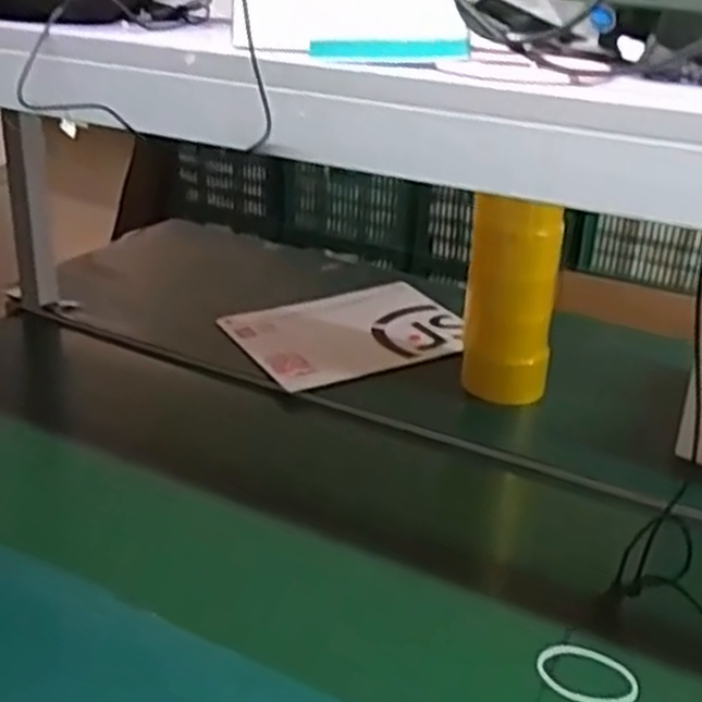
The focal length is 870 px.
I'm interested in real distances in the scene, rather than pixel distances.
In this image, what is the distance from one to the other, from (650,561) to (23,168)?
1.000 m

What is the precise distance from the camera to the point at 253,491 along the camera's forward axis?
4.442 feet

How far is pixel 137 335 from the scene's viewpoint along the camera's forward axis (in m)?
1.391

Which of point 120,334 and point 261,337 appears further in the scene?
point 120,334

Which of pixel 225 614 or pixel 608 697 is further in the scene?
pixel 225 614

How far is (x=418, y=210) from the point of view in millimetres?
2550

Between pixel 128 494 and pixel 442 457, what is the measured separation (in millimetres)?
509

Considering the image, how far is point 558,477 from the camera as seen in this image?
114.7 cm

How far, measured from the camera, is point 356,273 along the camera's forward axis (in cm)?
159.5

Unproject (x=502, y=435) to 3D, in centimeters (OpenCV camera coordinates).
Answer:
(19.8, 11.1, 113.2)

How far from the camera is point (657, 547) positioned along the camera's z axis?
0.729 metres

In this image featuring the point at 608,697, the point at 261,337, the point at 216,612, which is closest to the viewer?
the point at 608,697

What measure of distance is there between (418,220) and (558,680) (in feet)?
6.483

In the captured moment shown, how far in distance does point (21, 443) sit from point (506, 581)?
739 millimetres

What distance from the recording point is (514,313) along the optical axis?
1060 mm

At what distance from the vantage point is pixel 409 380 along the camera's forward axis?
43.94 inches

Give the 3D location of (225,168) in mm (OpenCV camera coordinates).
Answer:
(-415, -608, 2861)

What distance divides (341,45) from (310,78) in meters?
0.026

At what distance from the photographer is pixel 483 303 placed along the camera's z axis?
1057 mm

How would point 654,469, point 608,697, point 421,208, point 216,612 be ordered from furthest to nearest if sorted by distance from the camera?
point 421,208
point 216,612
point 654,469
point 608,697

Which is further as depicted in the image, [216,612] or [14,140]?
[216,612]

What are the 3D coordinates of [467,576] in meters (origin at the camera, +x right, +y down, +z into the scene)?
(0.164, 0.315, 1.225)

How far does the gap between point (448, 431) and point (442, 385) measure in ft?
0.197
